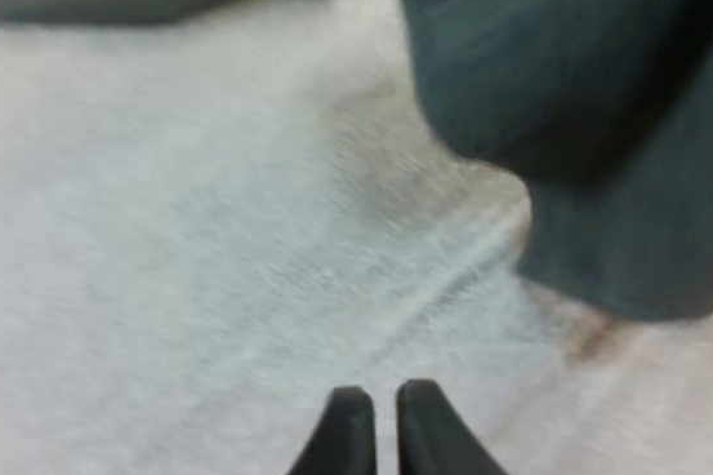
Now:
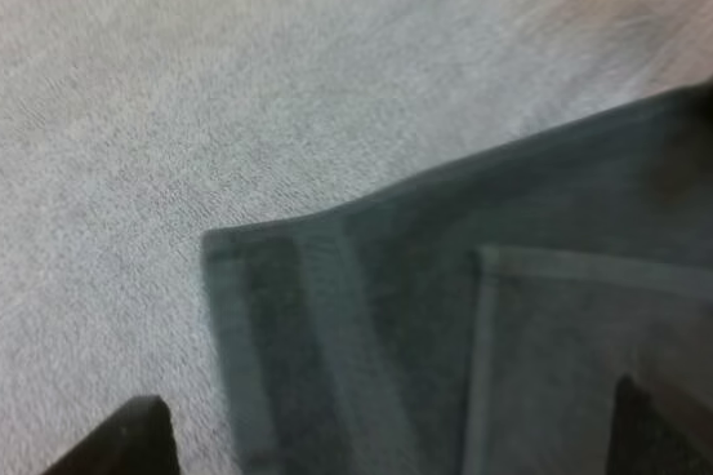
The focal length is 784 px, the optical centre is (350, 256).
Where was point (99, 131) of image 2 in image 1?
[91, 192]
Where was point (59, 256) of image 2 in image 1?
[48, 288]
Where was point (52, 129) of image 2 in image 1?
[52, 190]
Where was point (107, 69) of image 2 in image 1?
[102, 145]
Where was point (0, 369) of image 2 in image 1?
out of view
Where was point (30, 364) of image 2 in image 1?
[15, 372]
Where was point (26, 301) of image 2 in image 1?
[17, 322]
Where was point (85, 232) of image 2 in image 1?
[72, 271]
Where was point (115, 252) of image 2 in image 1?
[95, 287]
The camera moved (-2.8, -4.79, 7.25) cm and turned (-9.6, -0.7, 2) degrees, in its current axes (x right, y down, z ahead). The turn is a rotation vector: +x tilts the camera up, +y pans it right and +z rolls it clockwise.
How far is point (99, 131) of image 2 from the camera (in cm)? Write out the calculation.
In image 1: (91, 192)
Lens distortion: small
Corrected for the turn = (91, 192) rotated by (9.6, 0.7, -2) degrees = (90, 66)
Shift in y = 66 - 131 = -65 px
Pixels from centre = 66 - 256 = -190 px
Depth = (focal length * move down - pixels from centre * move ahead) / shift = (784 * (-4.79) - (-190) * 7.25) / (-65) = (-3755.36 - (-1377.5)) / (-65) = -2377.86 / (-65) = 36.6 cm
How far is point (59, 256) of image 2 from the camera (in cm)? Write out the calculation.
In image 1: (48, 288)
Lens distortion: small
Corrected for the turn = (48, 288) rotated by (9.6, 0.7, -2) degrees = (56, 167)
Shift in y = 167 - 256 = -89 px
Pixels from centre = 167 - 256 = -89 px
Depth = (focal length * move down - pixels from centre * move ahead) / shift = (784 * (-4.79) - (-89) * 7.25) / (-89) = (-3755.36 - (-645.25)) / (-89) = -3110.11 / (-89) = 34.9 cm
